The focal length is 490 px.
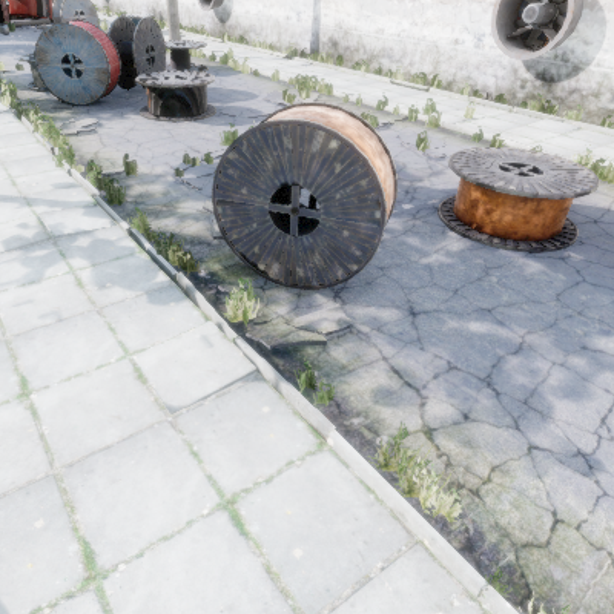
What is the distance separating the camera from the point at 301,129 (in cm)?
509

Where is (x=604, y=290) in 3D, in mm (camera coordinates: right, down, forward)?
(3767, -229, 6678)

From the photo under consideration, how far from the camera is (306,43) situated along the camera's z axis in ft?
68.4

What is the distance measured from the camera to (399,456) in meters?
4.02

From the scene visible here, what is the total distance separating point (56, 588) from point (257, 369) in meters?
2.39

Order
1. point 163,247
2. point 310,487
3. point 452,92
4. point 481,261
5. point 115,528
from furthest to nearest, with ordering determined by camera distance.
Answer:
point 452,92, point 481,261, point 163,247, point 310,487, point 115,528

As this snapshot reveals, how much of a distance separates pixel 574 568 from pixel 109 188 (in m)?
7.53

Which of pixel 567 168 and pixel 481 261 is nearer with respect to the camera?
pixel 481 261

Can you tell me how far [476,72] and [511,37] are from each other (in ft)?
4.70

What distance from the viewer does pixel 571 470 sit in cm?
433

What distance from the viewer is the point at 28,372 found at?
4.70 m

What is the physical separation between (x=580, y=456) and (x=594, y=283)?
10.5 ft

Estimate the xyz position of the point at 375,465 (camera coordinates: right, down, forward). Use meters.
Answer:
(0.54, 1.29, 4.18)

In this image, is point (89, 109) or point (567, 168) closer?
point (567, 168)

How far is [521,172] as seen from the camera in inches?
304

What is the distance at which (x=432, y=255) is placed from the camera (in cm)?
717

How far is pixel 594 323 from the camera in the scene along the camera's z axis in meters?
6.07

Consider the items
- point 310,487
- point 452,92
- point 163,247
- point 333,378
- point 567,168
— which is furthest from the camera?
point 452,92

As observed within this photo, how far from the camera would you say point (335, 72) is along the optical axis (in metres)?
18.6

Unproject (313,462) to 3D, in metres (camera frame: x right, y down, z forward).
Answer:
(0.04, 1.28, 4.15)

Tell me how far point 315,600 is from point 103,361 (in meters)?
3.00

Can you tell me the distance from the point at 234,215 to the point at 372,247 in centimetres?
171
